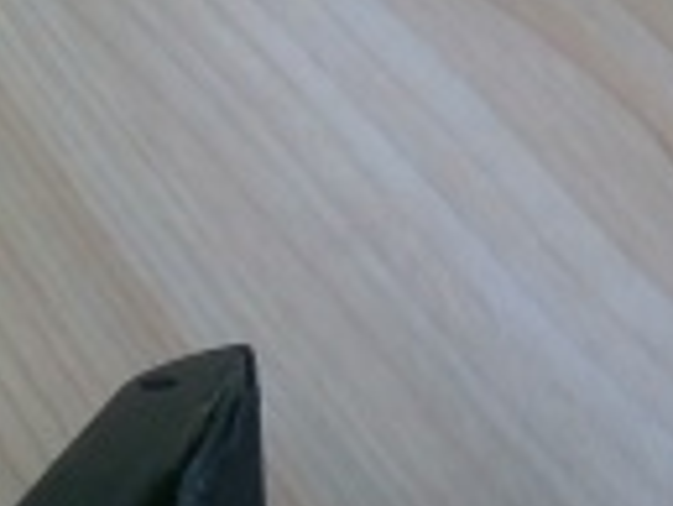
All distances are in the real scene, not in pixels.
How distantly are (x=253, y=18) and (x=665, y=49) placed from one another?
2.32 inches

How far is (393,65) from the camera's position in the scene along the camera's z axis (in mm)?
159

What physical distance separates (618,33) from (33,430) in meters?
0.097

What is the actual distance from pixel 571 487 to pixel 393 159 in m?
0.049

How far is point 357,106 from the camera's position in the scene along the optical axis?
6.11 inches

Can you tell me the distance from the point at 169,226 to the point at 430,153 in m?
0.035

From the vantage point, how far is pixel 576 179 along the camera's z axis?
152 millimetres

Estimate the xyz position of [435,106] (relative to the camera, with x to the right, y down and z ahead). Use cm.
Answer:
(1.4, -2.0, 15.6)

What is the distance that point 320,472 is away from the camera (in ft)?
0.430

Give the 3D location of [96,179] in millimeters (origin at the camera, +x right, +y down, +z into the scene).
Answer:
(-29, -9, 147)

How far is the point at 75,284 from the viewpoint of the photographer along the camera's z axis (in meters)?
0.141

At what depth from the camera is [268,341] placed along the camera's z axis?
138mm

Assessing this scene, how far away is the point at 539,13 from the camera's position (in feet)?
0.542

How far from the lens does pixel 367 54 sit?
0.160 metres

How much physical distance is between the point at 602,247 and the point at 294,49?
0.050 meters

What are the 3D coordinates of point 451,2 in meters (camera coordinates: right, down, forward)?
(0.017, -0.036, 0.165)

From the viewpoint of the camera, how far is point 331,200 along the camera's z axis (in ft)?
0.486
